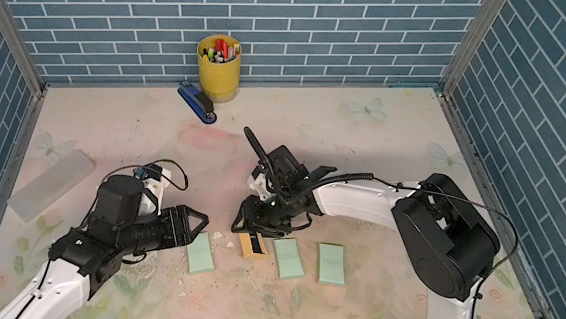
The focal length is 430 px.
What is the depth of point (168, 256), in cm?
91.3
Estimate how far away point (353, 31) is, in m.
1.135
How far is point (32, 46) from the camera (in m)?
1.169
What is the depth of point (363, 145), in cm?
110.9
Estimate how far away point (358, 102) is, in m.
1.207
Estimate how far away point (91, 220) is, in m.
0.635
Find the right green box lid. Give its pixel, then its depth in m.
(331, 257), 0.891 m
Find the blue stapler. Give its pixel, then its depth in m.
(201, 104), 1.134 m
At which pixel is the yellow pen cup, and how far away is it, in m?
(219, 56), 1.146 m
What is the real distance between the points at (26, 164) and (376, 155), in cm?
87.9
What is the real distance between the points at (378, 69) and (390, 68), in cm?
3.6
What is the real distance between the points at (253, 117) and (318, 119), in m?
0.177
